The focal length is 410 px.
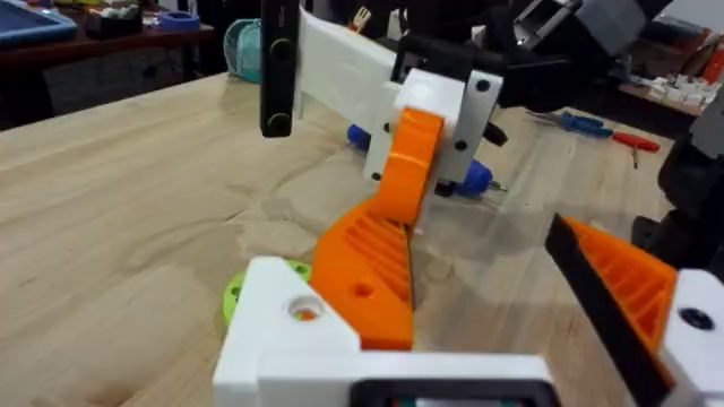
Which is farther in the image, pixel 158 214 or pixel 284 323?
pixel 158 214

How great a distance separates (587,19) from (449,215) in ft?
0.796

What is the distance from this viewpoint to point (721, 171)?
0.352 m

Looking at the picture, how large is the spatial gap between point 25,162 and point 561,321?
0.562 m

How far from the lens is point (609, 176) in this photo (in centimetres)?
61.9

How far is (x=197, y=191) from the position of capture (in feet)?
1.451

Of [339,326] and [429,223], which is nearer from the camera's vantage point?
[339,326]

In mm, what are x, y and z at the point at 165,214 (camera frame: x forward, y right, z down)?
(405, -190, 6)

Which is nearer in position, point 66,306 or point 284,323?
point 284,323

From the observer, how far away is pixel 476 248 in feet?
1.421

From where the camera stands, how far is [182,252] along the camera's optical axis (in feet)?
1.208

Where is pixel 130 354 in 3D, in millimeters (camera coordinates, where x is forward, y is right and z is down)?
(288, -159, 103)

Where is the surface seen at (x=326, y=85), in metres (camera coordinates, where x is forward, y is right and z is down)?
(0.265, -0.021, -0.079)

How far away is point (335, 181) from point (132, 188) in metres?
0.218

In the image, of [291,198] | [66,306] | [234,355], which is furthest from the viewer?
[291,198]

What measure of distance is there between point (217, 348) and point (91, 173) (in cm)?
27.1

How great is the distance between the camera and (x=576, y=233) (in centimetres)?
12.9

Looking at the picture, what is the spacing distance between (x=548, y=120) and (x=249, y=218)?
0.613 meters

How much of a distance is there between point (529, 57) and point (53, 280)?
1.301 ft

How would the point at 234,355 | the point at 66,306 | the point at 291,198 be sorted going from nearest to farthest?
the point at 234,355, the point at 66,306, the point at 291,198

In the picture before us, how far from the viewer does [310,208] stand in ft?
1.461

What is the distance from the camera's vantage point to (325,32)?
0.817ft

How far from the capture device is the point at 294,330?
0.080m
